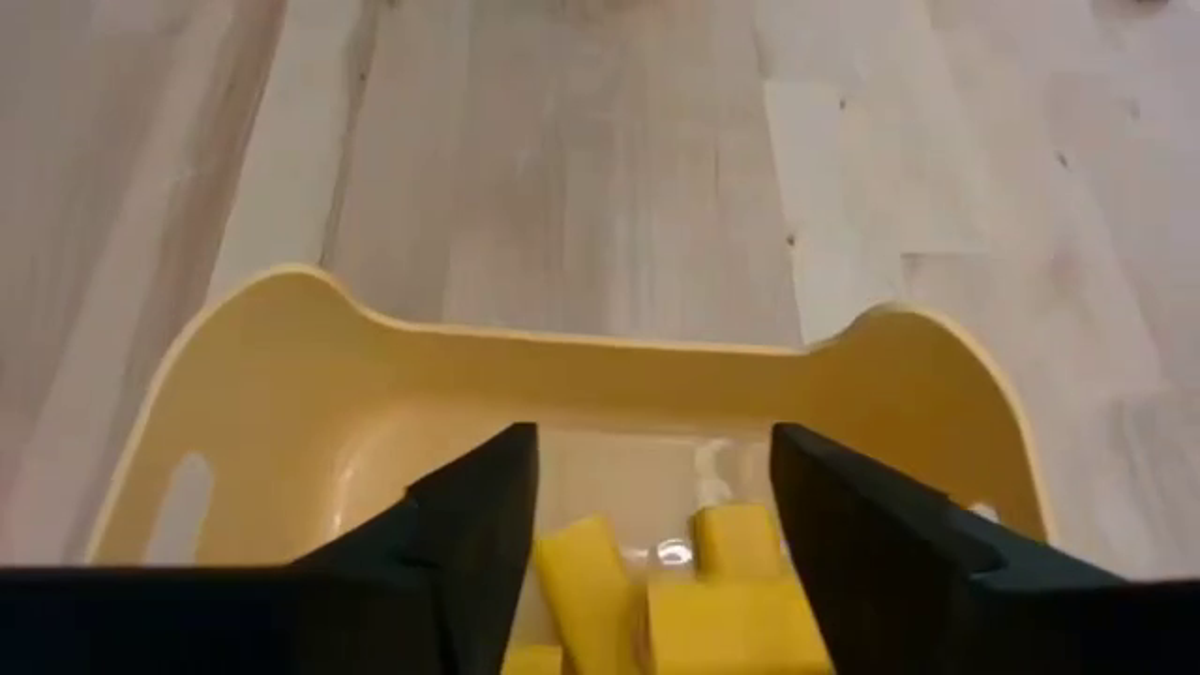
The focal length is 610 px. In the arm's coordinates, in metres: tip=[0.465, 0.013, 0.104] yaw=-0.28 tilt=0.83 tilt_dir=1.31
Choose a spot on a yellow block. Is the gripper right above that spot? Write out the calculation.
Yellow block: pixel (589, 589)
Spot straight below the gripper: (640, 534)
Offset right in the image ≈ -0.016 m
Offset up in the image ≈ -0.017 m
Image right, in the arm's axes = (cos(yaw), sin(yaw)) = (cos(-0.28), sin(-0.28)) = (0.961, -0.276)
Image up, in the arm's axes = (-sin(yaw), cos(yaw)) = (0.276, 0.961)
Move = offset right × image right + offset up × image up = -0.016 × (0.961, -0.276) + (-0.017) × (0.276, 0.961) = (-0.020, -0.012) m
Target = tip + move = (0.465, 0.013) + (-0.020, -0.012) = (0.445, 0.001) m
Length of the move = √((-0.020)² + (-0.012)²) = 0.023 m
Lined up (within 0.02 m)? 0.023 ≥ 0.02, so no
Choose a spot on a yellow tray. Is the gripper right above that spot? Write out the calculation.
Yellow tray: pixel (319, 400)
Spot straight below the gripper: (640, 534)
Offset right in the image ≈ -0.098 m
Offset up in the image ≈ 0.034 m
Image right, in the arm's axes = (cos(yaw), sin(yaw)) = (cos(-0.28), sin(-0.28)) = (0.961, -0.276)
Image up, in the arm's axes = (-sin(yaw), cos(yaw)) = (0.276, 0.961)
Move = offset right × image right + offset up × image up = -0.098 × (0.961, -0.276) + 0.034 × (0.276, 0.961) = (-0.085, 0.060) m
Target = tip + move = (0.465, 0.013) + (-0.085, 0.060) = (0.380, 0.073) m
Length of the move = √((-0.085)² + 0.060²) = 0.104 m
Lined up (within 0.02 m)? 0.104 ≥ 0.02, so no
